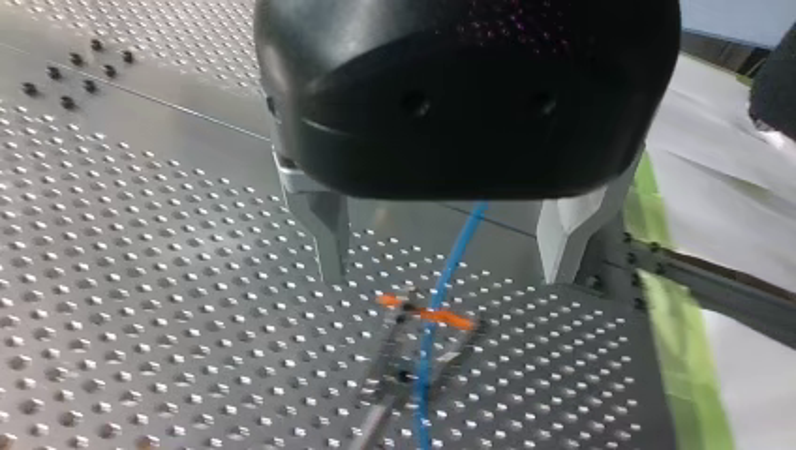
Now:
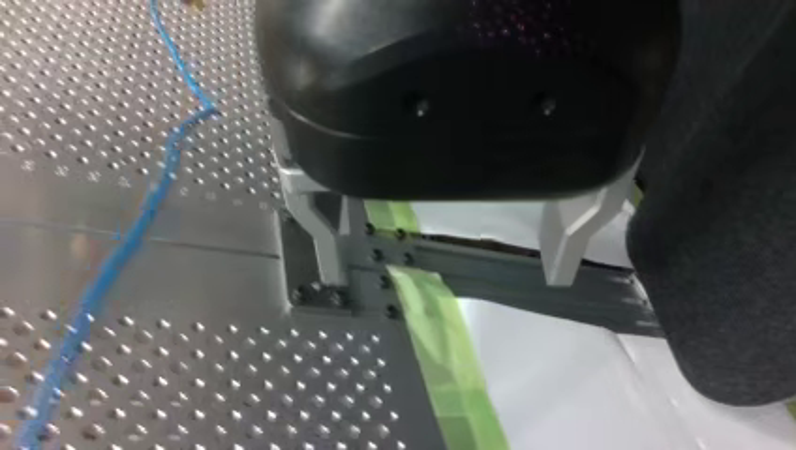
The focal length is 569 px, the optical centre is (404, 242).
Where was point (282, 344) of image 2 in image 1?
[543, 301]
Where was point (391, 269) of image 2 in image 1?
[641, 271]
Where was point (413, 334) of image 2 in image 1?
[656, 327]
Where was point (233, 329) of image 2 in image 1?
[508, 280]
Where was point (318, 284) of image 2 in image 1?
[576, 266]
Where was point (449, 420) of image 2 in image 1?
[679, 400]
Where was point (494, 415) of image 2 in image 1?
[724, 412]
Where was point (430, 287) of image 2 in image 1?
[677, 295]
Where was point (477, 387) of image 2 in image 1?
[710, 384]
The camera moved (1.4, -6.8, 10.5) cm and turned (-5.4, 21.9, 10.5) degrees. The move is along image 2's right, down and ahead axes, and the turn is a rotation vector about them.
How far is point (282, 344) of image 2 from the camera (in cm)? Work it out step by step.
Match in image 1: (543, 301)
Lens distortion: small
With the camera's turn undone = (543, 301) rotated by (5.4, -21.9, -10.5) degrees = (327, 240)
Parallax in y = 240 - 344 = -104 px
Pixels from centre = 240 - 242 = -2 px
Depth = (focal length × move down - pixels from centre × move ahead) / parallax = (569 × (-6.8) - (-2) × 10.5) / (-104) = (-3869.2 - (-21)) / (-104) = -3848.2 / (-104) = 37.0 cm
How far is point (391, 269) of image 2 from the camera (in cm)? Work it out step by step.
Match in image 1: (641, 271)
Lens distortion: small
With the camera's turn undone = (641, 271) rotated by (5.4, -21.9, -10.5) degrees = (409, 196)
Parallax in y = 196 - 269 = -73 px
Pixels from centre = 196 - 242 = -46 px
Depth = (focal length × move down - pixels from centre × move ahead) / parallax = (569 × (-6.8) - (-46) × 10.5) / (-73) = (-3869.2 - (-483)) / (-73) = -3386.2 / (-73) = 46.4 cm
